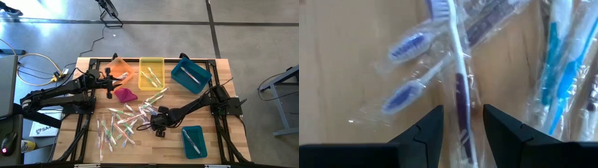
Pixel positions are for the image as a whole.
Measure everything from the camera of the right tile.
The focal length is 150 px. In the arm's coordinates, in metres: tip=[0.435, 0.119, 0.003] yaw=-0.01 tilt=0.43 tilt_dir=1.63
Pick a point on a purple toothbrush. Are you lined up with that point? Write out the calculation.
Purple toothbrush: pixel (460, 100)
Going straight down, the gripper lands at: (465, 109)
Offset right in the image ≈ -0.004 m
Offset up in the image ≈ 0.007 m
Image right, in the arm's axes = (cos(yaw), sin(yaw)) = (cos(-0.01), sin(-0.01)) = (1.000, -0.010)
Image up, in the arm's axes = (-sin(yaw), cos(yaw)) = (0.010, 1.000)
Move = offset right * image right + offset up * image up = -0.004 * (1.000, -0.010) + 0.007 * (0.010, 1.000) = (-0.004, 0.007) m
Target = tip + move = (0.435, 0.119) + (-0.004, 0.007) = (0.431, 0.126) m
Length of the move = sqrt((-0.004)^2 + 0.007^2) = 0.008 m
Lined up (within 0.02 m)? 0.008 < 0.02, so yes
